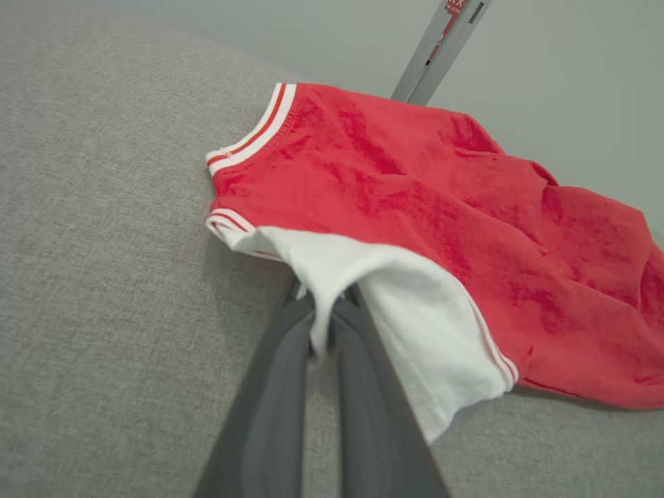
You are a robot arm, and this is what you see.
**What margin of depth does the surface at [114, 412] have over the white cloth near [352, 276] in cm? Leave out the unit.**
2.8

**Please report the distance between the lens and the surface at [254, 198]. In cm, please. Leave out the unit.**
19.3

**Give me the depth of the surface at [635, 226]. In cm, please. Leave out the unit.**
27.9

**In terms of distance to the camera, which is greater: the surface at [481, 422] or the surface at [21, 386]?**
surface at [481, 422]

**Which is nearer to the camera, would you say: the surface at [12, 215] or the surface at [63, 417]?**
surface at [63, 417]

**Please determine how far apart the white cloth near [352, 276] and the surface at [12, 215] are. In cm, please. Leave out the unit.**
16.0

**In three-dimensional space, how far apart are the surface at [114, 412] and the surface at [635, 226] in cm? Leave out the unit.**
37.4

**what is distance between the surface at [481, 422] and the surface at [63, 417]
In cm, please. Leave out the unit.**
18.1

